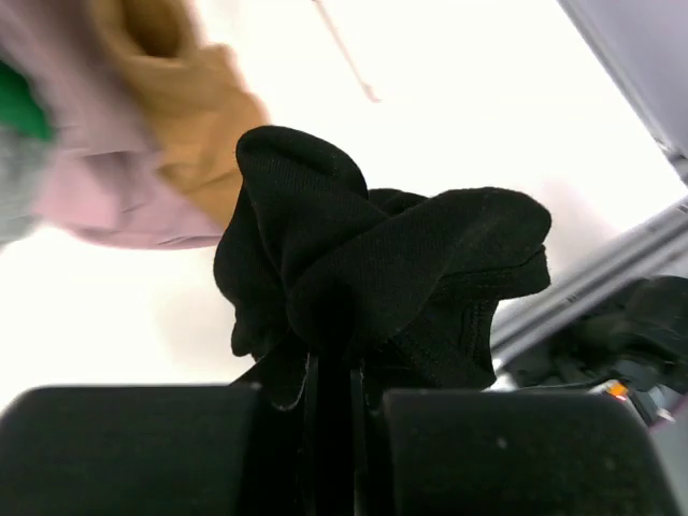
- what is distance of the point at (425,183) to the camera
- approximately 47.4 centimeters
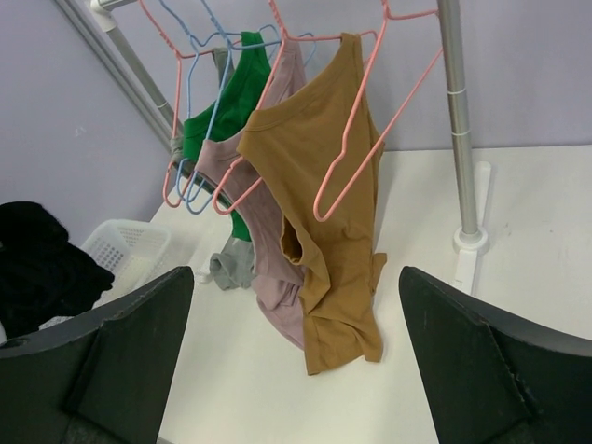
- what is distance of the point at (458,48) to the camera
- approximately 38.5 centimeters
